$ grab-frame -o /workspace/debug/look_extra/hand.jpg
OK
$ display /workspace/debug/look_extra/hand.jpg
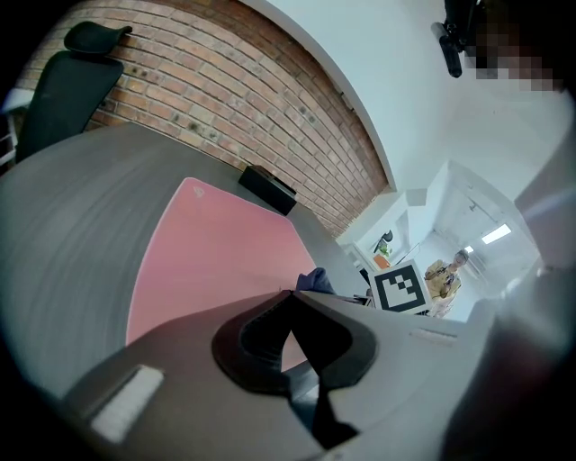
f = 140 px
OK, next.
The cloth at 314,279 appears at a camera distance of 0.240 m.
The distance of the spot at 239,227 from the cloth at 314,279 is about 0.209 m.
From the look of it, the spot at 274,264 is 0.299 m from the camera.
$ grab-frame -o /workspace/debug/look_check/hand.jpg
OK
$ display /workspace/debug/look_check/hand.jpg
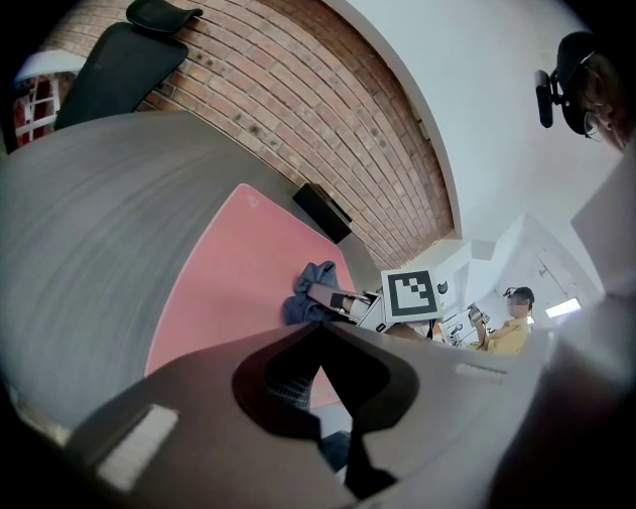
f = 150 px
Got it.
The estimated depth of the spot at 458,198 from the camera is 0.712 m.
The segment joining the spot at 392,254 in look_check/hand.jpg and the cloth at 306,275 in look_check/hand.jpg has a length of 1.146 m.
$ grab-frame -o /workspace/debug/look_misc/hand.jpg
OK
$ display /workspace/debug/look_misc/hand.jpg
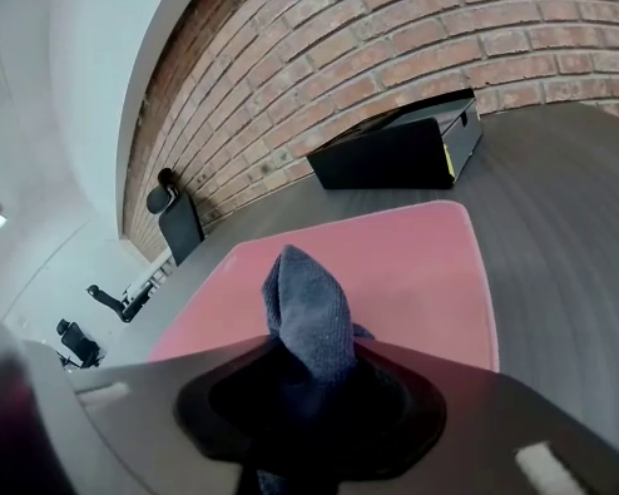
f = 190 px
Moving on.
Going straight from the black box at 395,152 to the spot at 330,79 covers 0.333 m.
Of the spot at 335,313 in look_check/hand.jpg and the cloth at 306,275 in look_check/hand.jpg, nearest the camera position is the spot at 335,313 in look_check/hand.jpg.
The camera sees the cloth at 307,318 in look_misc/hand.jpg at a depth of 0.084 m.
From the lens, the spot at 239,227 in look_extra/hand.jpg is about 0.318 m away.
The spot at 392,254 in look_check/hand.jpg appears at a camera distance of 1.202 m.
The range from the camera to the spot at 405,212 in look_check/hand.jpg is 0.912 m.
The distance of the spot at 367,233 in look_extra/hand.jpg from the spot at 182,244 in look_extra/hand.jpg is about 1.508 m.
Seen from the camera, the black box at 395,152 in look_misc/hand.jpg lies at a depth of 0.201 m.
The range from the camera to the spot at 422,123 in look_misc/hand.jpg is 0.150 m.
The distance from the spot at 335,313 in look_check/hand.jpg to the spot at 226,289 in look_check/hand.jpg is 0.156 m.
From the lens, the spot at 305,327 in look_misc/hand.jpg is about 0.082 m away.
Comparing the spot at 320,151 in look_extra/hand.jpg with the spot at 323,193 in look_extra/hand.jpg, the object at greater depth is the spot at 323,193 in look_extra/hand.jpg.
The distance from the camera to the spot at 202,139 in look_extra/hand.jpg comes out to 0.488 m.
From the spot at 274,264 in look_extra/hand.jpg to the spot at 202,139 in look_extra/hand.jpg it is 0.634 m.
